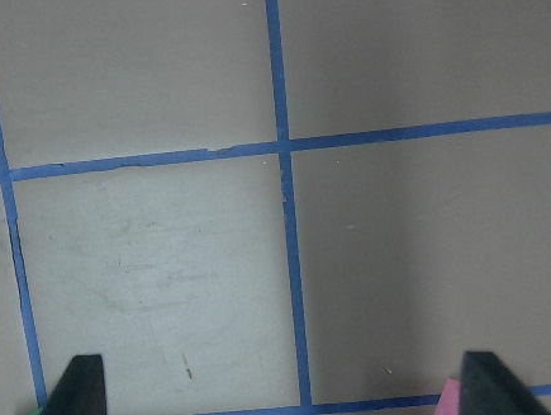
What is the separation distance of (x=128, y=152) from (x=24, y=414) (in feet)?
0.857

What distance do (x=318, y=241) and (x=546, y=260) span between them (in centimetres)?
19.4

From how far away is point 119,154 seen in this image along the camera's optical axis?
1.616ft

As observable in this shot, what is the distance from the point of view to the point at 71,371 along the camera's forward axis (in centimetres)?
12.9

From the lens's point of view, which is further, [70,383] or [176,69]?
[176,69]

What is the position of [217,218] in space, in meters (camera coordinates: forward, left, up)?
(0.504, 0.050, -0.010)

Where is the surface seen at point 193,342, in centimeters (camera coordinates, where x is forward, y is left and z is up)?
(52.1, 7.3, -11.9)

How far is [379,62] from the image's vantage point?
486mm

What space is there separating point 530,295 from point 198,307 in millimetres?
287

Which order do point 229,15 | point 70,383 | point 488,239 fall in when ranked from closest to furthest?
point 70,383
point 229,15
point 488,239

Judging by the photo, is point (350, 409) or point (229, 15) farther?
point (350, 409)

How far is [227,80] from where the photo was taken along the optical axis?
0.485 m

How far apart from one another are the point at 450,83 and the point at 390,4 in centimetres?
7.9

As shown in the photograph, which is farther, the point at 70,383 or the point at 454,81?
the point at 454,81

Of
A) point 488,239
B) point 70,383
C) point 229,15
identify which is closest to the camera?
point 70,383

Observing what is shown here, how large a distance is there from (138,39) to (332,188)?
200 millimetres

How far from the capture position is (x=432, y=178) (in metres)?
0.503

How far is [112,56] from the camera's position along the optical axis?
47.9 cm

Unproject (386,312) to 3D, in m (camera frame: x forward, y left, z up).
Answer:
(0.521, -0.097, -0.092)

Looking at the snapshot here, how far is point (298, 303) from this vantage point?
20.39 inches

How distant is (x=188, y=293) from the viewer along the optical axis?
0.514 metres

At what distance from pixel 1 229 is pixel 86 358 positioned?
0.410 meters

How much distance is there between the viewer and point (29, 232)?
501mm
